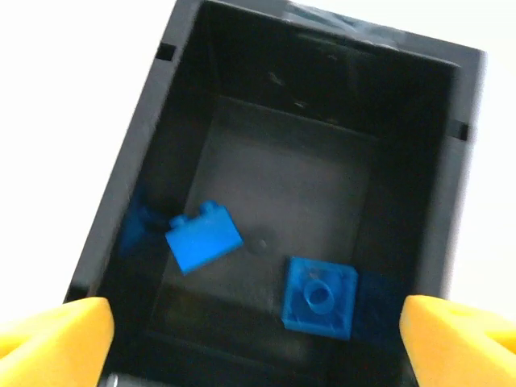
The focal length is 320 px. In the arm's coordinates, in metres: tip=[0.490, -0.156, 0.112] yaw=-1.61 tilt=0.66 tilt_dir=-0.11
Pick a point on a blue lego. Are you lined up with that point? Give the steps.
Blue lego: pixel (321, 288)
Going straight down, the gripper lands at: (246, 289)
Gap right in the image ≈ 0.036 m
Gap up in the image ≈ 0.002 m
Image right, in the arm's axes = (cos(yaw), sin(yaw)) = (cos(-1.61), sin(-1.61)) = (-0.039, -0.999)
Image up, in the arm's axes = (-sin(yaw), cos(yaw)) = (0.999, -0.039)
Move = gap right * image right + gap up * image up = 0.036 * (-0.039, -0.999) + 0.002 * (0.999, -0.039) = (0.001, -0.036) m
Goal = tip + move = (0.490, -0.156) + (0.001, -0.036) = (0.491, -0.192) m
Length of the move = sqrt(0.001^2 + (-0.036)^2) = 0.036 m
Lined up (within 0.02 m)? 0.036 >= 0.02, so no
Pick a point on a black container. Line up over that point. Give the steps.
Black container: pixel (321, 124)
Going straight down, the gripper lands at: (246, 289)
Gap right in the image ≈ 0.045 m
Gap up in the image ≈ 0.097 m
Image right, in the arm's axes = (cos(yaw), sin(yaw)) = (cos(-1.61), sin(-1.61)) = (-0.039, -0.999)
Image up, in the arm's axes = (-sin(yaw), cos(yaw)) = (0.999, -0.039)
Move = gap right * image right + gap up * image up = 0.045 * (-0.039, -0.999) + 0.097 * (0.999, -0.039) = (0.095, -0.049) m
Goal = tip + move = (0.490, -0.156) + (0.095, -0.049) = (0.585, -0.205) m
Length of the move = sqrt(0.095^2 + (-0.049)^2) = 0.107 m
Lined up already (within 0.02 m)? 0.107 >= 0.02, so no
